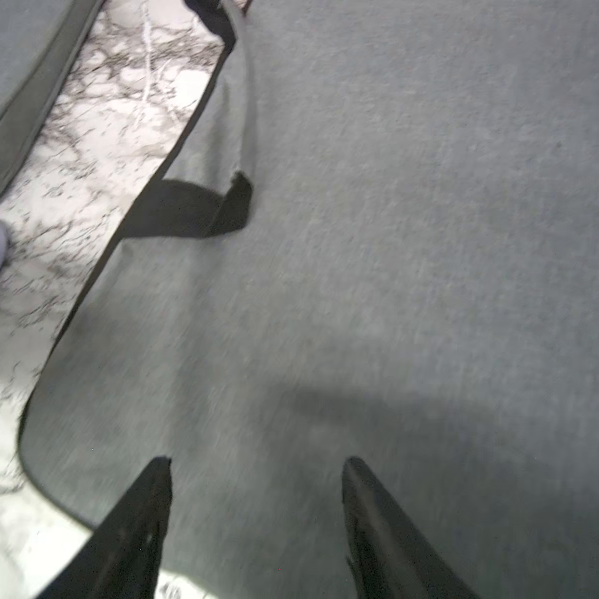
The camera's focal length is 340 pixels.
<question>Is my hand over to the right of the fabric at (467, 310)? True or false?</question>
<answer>false</answer>
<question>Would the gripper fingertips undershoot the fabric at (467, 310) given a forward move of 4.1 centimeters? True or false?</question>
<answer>true</answer>
